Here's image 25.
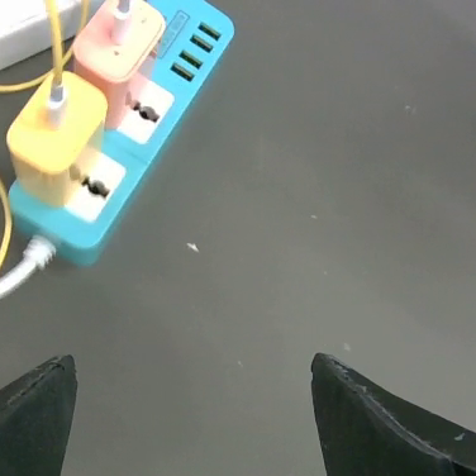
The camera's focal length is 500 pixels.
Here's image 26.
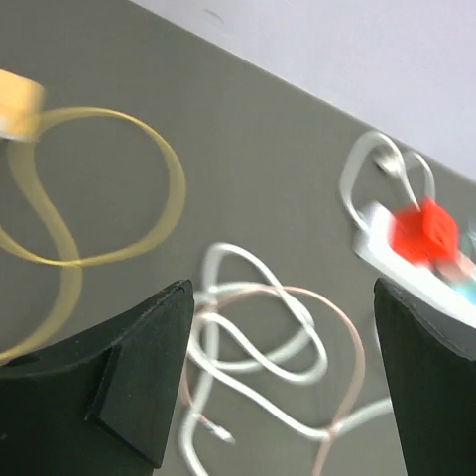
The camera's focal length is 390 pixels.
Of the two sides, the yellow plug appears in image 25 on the left.
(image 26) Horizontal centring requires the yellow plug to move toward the right.
